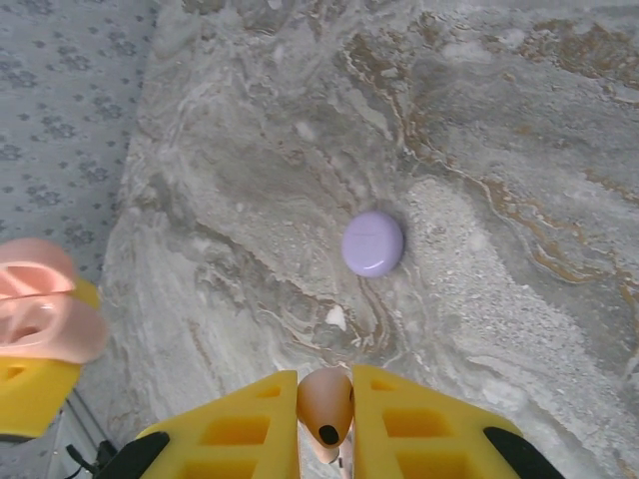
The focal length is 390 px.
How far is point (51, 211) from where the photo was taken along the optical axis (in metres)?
0.653

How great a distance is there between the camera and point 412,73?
302 millimetres

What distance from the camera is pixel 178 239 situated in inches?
20.07

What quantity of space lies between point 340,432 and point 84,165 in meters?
0.751

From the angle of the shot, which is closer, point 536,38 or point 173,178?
point 536,38

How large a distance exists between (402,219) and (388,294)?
5.7 centimetres

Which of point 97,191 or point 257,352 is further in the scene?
point 97,191

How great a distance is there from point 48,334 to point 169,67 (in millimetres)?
582

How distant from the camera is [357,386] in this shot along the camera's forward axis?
0.079 meters

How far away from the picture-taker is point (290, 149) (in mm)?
386

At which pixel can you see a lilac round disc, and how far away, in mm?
(371, 244), 280 mm

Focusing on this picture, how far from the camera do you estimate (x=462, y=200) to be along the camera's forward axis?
0.857ft

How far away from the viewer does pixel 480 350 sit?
0.787 feet

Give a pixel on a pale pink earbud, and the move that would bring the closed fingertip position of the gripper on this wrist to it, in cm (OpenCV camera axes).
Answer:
(324, 404), offset (0.0, -0.2, -1.4)

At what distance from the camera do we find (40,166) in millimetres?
633

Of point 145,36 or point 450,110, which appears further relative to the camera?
point 145,36

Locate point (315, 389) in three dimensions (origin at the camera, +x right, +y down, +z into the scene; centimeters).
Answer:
(-0.1, 3.2, 8.2)

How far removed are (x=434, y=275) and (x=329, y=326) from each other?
10.1 cm

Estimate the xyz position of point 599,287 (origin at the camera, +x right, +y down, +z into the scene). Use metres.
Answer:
(0.147, 0.025, 0.204)
